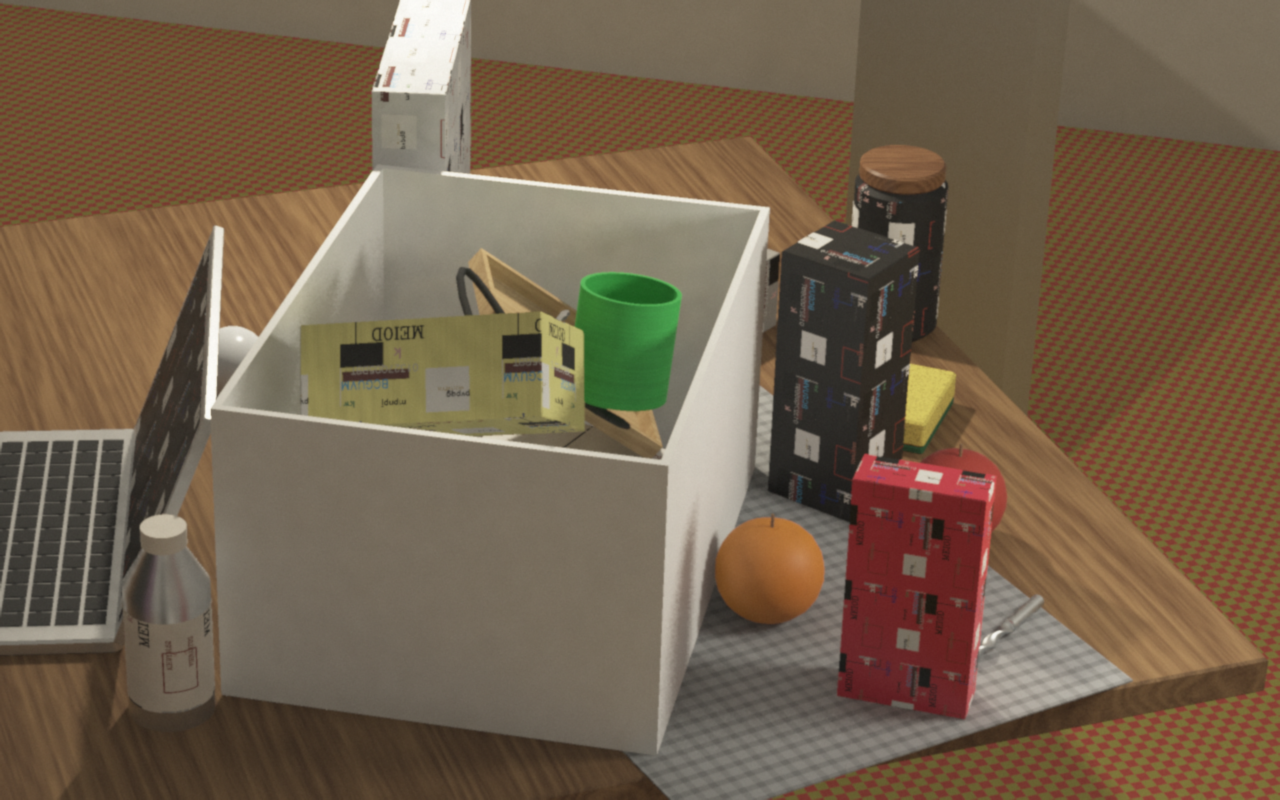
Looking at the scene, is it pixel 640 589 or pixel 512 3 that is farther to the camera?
pixel 512 3

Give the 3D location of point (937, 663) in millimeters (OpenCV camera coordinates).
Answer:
(200, 177, 2057)

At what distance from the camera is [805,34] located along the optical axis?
16.578ft

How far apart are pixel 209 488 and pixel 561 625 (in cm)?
43.4

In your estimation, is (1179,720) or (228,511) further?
(1179,720)

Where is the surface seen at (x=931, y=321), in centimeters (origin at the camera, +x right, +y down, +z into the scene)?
(24.4, -6.6, 256.6)

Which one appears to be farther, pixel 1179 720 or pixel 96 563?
pixel 1179 720

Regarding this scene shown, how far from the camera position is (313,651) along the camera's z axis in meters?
2.039

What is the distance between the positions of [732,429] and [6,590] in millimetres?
528

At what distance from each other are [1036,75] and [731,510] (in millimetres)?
1518

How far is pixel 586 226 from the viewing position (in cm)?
229.7

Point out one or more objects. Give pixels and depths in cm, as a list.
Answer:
- bottle [168, 631]: 199.5 cm
- laptop [103, 492]: 228.1 cm

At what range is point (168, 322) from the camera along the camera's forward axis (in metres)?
2.558

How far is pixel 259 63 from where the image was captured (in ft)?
16.914

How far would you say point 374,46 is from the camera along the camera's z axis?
206.25 inches

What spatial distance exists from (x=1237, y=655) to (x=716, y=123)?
2.918 metres

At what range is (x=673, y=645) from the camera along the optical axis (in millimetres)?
2040

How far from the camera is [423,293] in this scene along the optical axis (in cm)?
235.1
